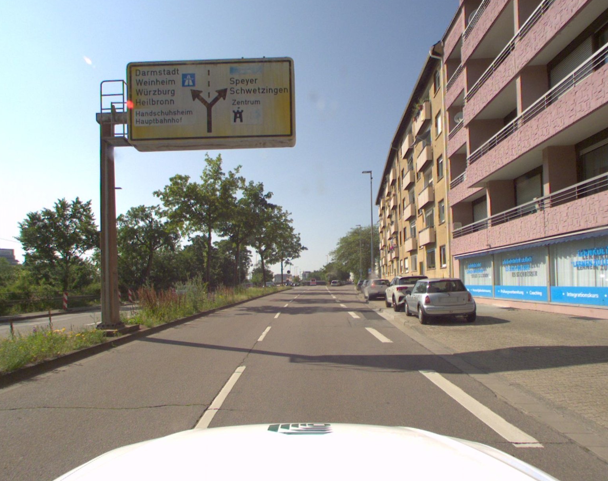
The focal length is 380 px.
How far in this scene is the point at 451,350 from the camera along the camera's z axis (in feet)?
26.2

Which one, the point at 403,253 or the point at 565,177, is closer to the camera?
the point at 565,177

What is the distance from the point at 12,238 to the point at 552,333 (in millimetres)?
32886

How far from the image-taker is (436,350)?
26.6ft

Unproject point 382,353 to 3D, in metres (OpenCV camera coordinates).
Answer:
(1.61, 2.31, 7.77)

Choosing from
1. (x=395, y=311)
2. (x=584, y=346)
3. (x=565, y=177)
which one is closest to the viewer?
(x=584, y=346)

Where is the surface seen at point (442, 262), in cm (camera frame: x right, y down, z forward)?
(891, 149, 2496)

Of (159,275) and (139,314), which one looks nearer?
(139,314)

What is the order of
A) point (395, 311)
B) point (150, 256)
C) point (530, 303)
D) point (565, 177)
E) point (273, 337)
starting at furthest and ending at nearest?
point (150, 256)
point (395, 311)
point (530, 303)
point (565, 177)
point (273, 337)

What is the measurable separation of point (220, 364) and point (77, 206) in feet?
91.4

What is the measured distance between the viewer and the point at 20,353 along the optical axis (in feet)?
20.4

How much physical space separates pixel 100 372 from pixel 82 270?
39.3m

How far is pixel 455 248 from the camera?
21.8m

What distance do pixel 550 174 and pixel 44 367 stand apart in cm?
1530

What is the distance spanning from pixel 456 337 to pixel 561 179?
7.65 m

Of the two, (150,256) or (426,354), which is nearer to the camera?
(426,354)

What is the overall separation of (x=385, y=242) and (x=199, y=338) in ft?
160

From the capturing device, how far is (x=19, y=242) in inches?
1087

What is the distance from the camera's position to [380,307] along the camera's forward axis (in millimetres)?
19078

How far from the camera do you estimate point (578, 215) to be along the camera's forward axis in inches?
466

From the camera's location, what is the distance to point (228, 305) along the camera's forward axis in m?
22.1

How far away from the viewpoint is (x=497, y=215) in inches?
696

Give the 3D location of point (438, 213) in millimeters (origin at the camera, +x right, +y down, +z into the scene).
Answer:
(8712, -1602, 25466)
